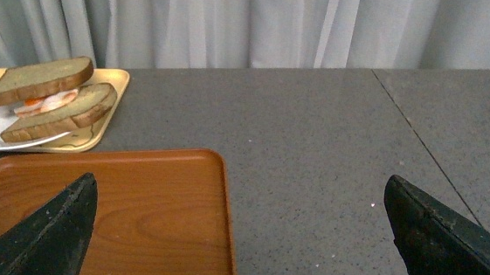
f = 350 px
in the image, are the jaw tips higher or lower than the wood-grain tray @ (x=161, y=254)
Higher
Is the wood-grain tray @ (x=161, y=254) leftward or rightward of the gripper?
Left
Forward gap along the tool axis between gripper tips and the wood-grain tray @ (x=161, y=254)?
15.1 centimeters
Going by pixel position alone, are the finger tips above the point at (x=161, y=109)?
No
